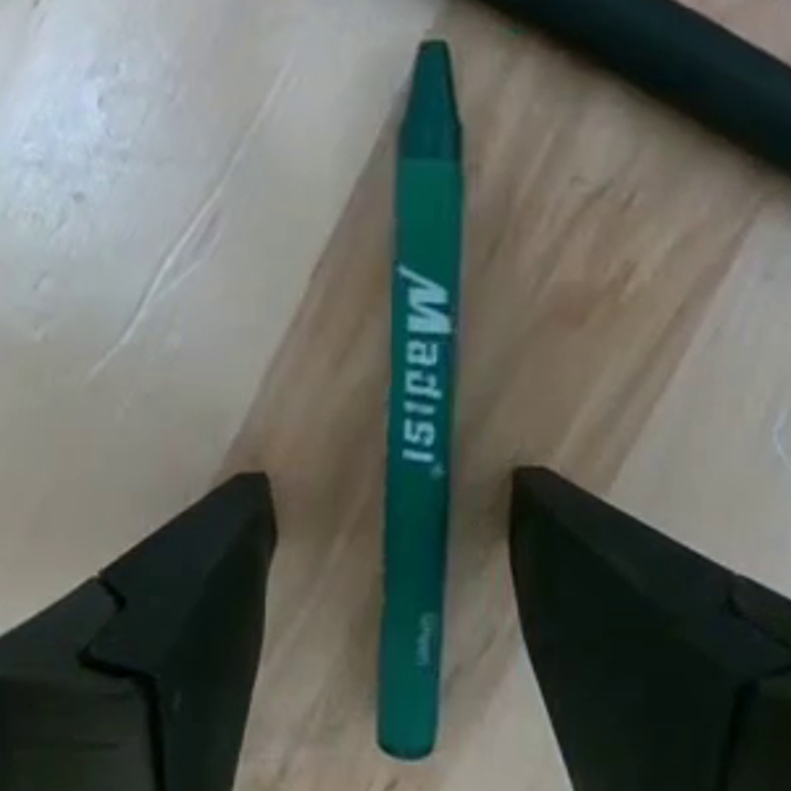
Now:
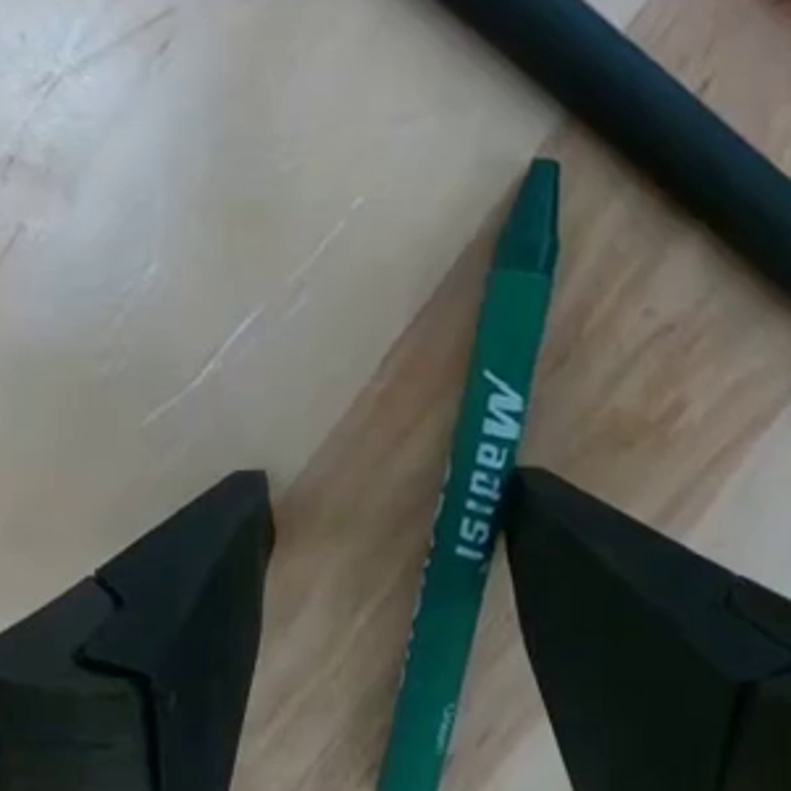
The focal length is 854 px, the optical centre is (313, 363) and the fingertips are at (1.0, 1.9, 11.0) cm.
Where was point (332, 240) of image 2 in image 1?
[237, 163]
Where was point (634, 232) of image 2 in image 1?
[547, 96]
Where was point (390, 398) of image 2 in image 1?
[325, 314]
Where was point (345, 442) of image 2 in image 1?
[288, 369]
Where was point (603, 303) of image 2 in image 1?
[528, 176]
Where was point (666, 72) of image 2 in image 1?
out of view
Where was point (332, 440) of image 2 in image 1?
[274, 369]
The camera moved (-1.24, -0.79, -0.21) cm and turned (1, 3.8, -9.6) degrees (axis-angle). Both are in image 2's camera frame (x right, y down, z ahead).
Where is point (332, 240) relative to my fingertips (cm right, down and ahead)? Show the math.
In image 1: (237, 163)
Lens distortion: small
Corrected for the turn = (237, 163) rotated by (-1, -3.8, 9.6) degrees = (214, 163)
Disparity in x = 214 - 332 = -118 px
Pixels from centre = 214 - 313 = -99 px
Depth = (focal length * move right - pixels from centre * move ahead) / disparity = (854 * (-1.24) - (-99) * (-0.21)) / (-118) = (-1058.96 - 20.79) / (-118) = -1079.75 / (-118) = 9.2 cm
Right of the camera = (x - centre x) * depth / focal length = (332 - 313) * 9.2 / 854 = 0.2 cm
Down from the camera = (y - centre y) * depth / focal length = (240 - 363) * 9.2 / 854 = -1.3 cm
From the fingertips = (right, down, depth) - fingertips = (0.2, -1.3, 9.2) - (1.0, 1.9, 11.0) = (-0.8, -3.2, -1.8) cm
Is that point where the fingertips would close? no
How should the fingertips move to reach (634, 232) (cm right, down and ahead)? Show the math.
In image 1: (547, 96)
Lens distortion: small
Corrected for the turn = (547, 96) rotated by (-1, -3.8, 9.6) degrees = (525, 154)
Disparity in x = 525 - 634 = -109 px
Pixels from centre = 525 - 313 = 212 px
Depth = (focal length * move right - pixels from centre * move ahead) / disparity = (854 * (-1.24) - 212 * (-0.21)) / (-109) = (-1058.96 - (-44.52)) / (-109) = -1014.44 / (-109) = 9.3 cm
Right of the camera = (x - centre x) * depth / focal length = (634 - 313) * 9.3 / 854 = 3.5 cm
Down from the camera = (y - centre y) * depth / focal length = (232 - 363) * 9.3 / 854 = -1.4 cm
From the fingertips = (right, down, depth) - fingertips = (3.5, -1.4, 9.3) - (1.0, 1.9, 11.0) = (2.5, -3.3, -1.7) cm
Is that point where the fingertips would close? no
